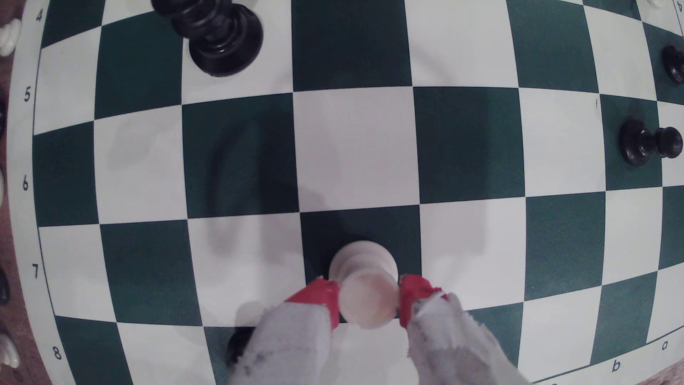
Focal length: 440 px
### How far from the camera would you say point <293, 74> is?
about 12.8 cm

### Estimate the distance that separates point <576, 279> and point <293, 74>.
about 12.1 cm

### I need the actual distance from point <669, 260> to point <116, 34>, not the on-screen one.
about 24.1 cm

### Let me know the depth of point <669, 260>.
about 14.4 cm

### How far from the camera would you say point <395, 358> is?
about 13.8 cm

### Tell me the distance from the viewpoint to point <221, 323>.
about 13.4 cm

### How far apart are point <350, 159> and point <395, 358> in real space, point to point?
about 6.7 cm

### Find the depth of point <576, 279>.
about 14.0 cm

